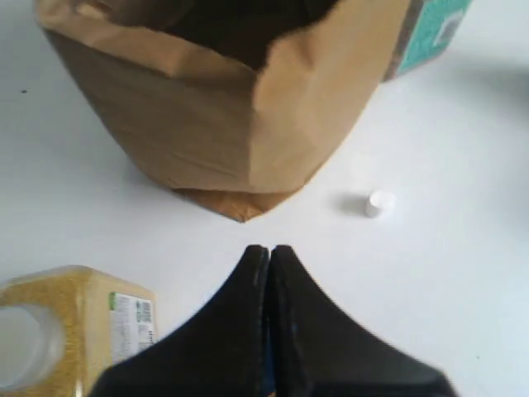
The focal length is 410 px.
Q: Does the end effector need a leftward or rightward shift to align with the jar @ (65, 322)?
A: left
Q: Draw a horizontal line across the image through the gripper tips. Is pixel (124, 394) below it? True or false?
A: true
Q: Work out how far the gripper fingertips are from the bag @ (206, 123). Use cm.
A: 10.0 centimetres
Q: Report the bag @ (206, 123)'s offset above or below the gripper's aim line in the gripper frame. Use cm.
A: 3.2 centimetres up
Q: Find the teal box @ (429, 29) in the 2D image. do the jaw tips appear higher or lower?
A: lower
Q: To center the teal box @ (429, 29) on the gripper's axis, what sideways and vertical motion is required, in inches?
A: 5.7 inches right, 2.9 inches up
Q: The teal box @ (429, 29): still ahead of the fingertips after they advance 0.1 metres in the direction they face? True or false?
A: true
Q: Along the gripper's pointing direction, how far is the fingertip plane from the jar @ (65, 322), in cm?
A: 7.3 centimetres
